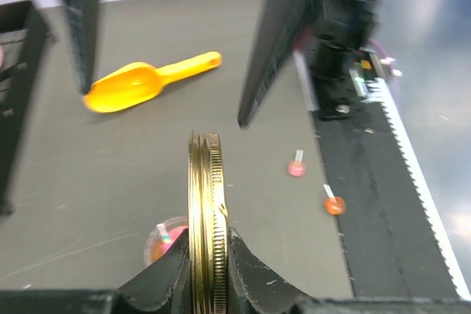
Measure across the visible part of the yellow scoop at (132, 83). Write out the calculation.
Physical size: about 22.9 cm
Edges: (84, 103), (213, 52)
Size in pixels = sqrt((213 - 84)^2 + (103 - 52)^2) = 139 px
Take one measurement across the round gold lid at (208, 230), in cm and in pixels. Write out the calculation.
Physical size: about 1.2 cm
Edges: (189, 231), (227, 230)
Size in pixels = sqrt((227 - 189)^2 + (231 - 230)^2) = 38 px
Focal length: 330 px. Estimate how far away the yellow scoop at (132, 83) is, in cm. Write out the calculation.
Depth = focal length * physical size / size in pixels = 330 * 22.9 / 139 = 54.4 cm
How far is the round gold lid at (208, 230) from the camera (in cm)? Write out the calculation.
Depth = focal length * physical size / size in pixels = 330 * 1.2 / 38 = 10.4 cm
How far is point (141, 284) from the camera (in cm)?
8.3
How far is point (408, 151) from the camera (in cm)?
46.2
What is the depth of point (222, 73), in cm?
56.2
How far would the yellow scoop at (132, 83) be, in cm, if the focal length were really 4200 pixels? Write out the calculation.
Depth = focal length * physical size / size in pixels = 4200 * 22.9 / 139 = 691.9 cm
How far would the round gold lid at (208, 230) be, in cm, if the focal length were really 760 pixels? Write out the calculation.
Depth = focal length * physical size / size in pixels = 760 * 1.2 / 38 = 24.0 cm
